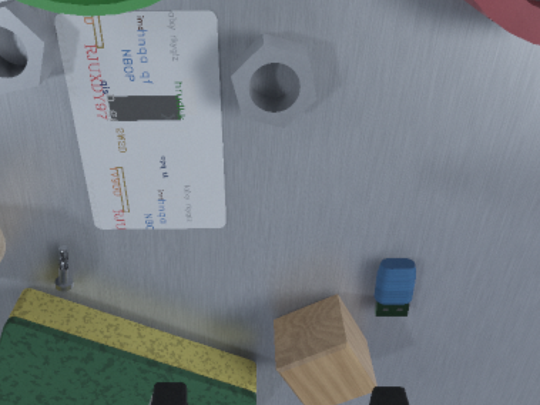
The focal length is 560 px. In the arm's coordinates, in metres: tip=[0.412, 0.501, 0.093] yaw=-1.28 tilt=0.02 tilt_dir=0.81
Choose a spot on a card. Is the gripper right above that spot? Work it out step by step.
Card: pixel (147, 116)
Where the gripper would land: (267, 167)
Error right in the image ≈ -0.045 m
Error up in the image ≈ 0.020 m
Image right, in the arm's axes = (cos(yaw), sin(yaw)) = (cos(-1.28), sin(-1.28)) = (0.287, -0.958)
Image up, in the arm's axes = (-sin(yaw), cos(yaw)) = (0.958, 0.287)
Move = error right × image right + error up × image up = -0.045 × (0.287, -0.958) + 0.020 × (0.958, 0.287) = (0.006, 0.049) m
New position = tip + move = (0.412, 0.501) + (0.006, 0.049) = (0.418, 0.550) m
Distance to move = √(0.006² + 0.049²) = 0.049 m
Lined up (within 0.02 m)? 0.049 ≥ 0.02, so no
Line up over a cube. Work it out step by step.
Cube: pixel (322, 355)
Where the gripper would land: (267, 167)
Error right in the image ≈ 0.025 m
Error up in the image ≈ -0.068 m
Image right, in the arm's axes = (cos(yaw), sin(yaw)) = (cos(-1.28), sin(-1.28)) = (0.287, -0.958)
Image up, in the arm's axes = (-sin(yaw), cos(yaw)) = (0.958, 0.287)
Move = error right × image right + error up × image up = 0.025 × (0.287, -0.958) + (-0.068) × (0.958, 0.287) = (-0.058, -0.043) m
New position = tip + move = (0.412, 0.501) + (-0.058, -0.043) = (0.354, 0.458) m
Distance to move = √((-0.058)² + (-0.043)²) = 0.072 m
Lined up already (within 0.02 m)? 0.072 ≥ 0.02, so no
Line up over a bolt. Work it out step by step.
Bolt: pixel (63, 268)
Where the gripper would land: (267, 167)
Error right in the image ≈ -0.085 m
Error up in the image ≈ -0.049 m
Image right, in the arm's axes = (cos(yaw), sin(yaw)) = (cos(-1.28), sin(-1.28)) = (0.287, -0.958)
Image up, in the arm's axes = (-sin(yaw), cos(yaw)) = (0.958, 0.287)
Move = error right × image right + error up × image up = -0.085 × (0.287, -0.958) + (-0.049) × (0.958, 0.287) = (-0.071, 0.067) m
New position = tip + move = (0.412, 0.501) + (-0.071, 0.067) = (0.341, 0.568) m
Distance to move = √((-0.071)² + 0.067²) = 0.098 m
Lined up already (within 0.02 m)? 0.098 ≥ 0.02, so no
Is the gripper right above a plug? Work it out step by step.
Plug: pixel (395, 287)
Where the gripper would land: (267, 167)
Error right in the image ≈ 0.056 m
Error up in the image ≈ -0.050 m
Image right, in the arm's axes = (cos(yaw), sin(yaw)) = (cos(-1.28), sin(-1.28)) = (0.287, -0.958)
Image up, in the arm's axes = (-sin(yaw), cos(yaw)) = (0.958, 0.287)
Move = error right × image right + error up × image up = 0.056 × (0.287, -0.958) + (-0.050) × (0.958, 0.287) = (-0.032, -0.068) m
New position = tip + move = (0.412, 0.501) + (-0.032, -0.068) = (0.380, 0.433) m
Distance to move = √((-0.032)² + (-0.068)²) = 0.075 m
Lined up (within 0.02 m)? 0.075 ≥ 0.02, so no
